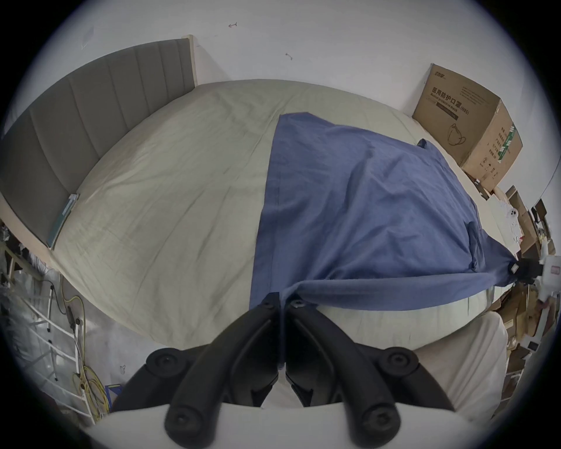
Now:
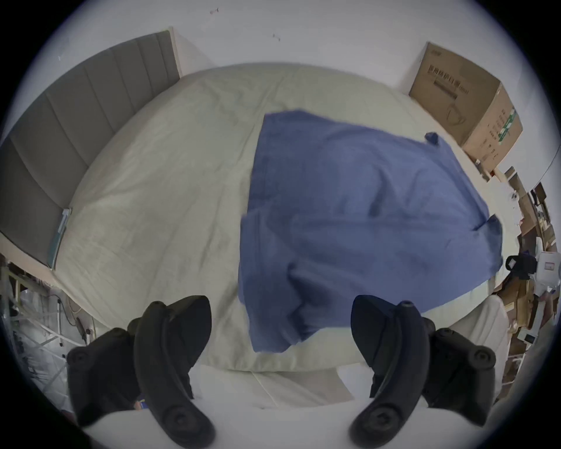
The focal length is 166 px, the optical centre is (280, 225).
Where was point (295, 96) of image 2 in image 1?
[302, 113]
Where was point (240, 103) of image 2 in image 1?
[250, 115]
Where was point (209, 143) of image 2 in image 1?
[219, 148]
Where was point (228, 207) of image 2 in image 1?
[232, 204]
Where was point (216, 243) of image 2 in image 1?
[217, 235]
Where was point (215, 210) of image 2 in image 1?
[219, 206]
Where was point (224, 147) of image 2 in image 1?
[233, 153]
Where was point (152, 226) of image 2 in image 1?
[158, 216]
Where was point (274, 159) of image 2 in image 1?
[278, 166]
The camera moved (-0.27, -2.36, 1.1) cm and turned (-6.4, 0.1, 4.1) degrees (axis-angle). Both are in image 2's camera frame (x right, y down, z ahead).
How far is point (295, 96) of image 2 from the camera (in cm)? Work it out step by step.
In image 1: (302, 113)
Lens distortion: too large to triangulate
Estimated depth ≈ 35.2 cm
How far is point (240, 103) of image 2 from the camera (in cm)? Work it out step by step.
In image 1: (250, 115)
Lens distortion: too large to triangulate
Estimated depth ≈ 32.6 cm
